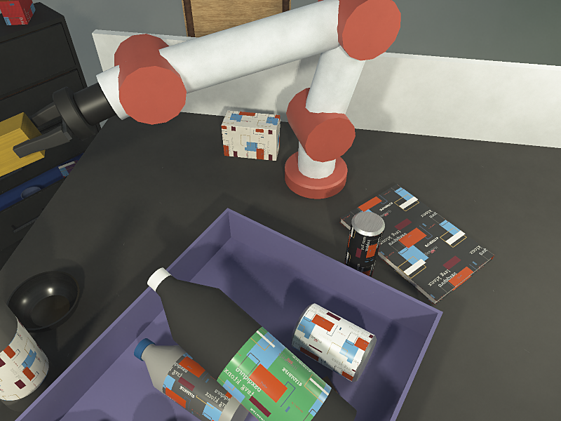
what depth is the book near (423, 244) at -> 85.2 centimetres
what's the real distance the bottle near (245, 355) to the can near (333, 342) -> 15.4 centimetres
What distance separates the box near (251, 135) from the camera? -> 99.3 centimetres
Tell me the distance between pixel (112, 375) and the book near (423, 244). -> 57.4 centimetres
